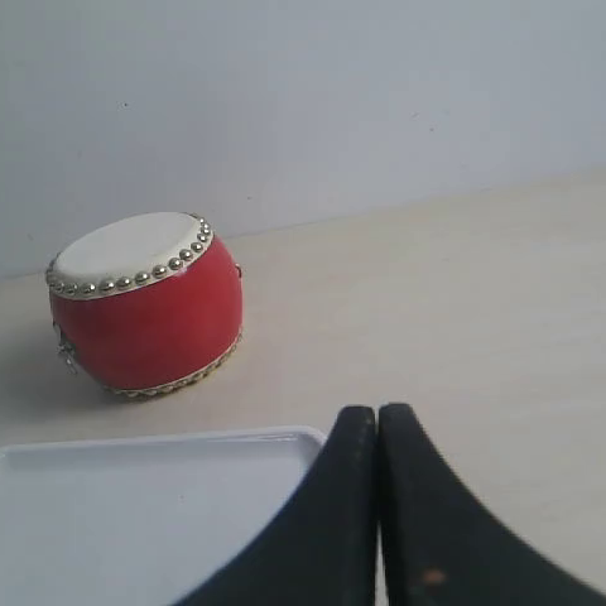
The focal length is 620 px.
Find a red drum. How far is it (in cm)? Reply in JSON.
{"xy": [147, 304], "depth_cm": 42.4}
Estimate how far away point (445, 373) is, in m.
0.43
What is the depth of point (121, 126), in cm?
64.6
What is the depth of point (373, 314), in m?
0.51
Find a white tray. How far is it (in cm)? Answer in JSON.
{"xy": [116, 518], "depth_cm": 36.4}
